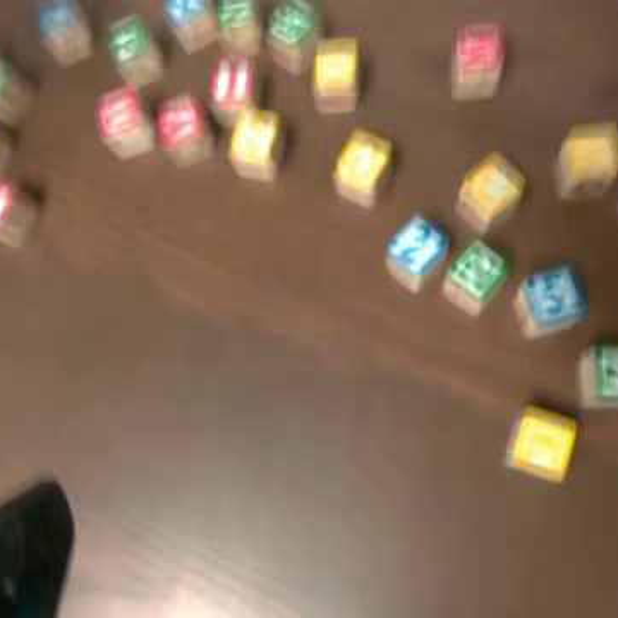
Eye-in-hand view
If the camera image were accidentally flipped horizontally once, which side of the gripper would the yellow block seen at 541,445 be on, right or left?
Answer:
Left
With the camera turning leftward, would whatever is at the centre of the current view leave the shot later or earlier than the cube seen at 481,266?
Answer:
Later
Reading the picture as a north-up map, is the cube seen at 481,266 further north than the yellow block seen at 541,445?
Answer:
Yes
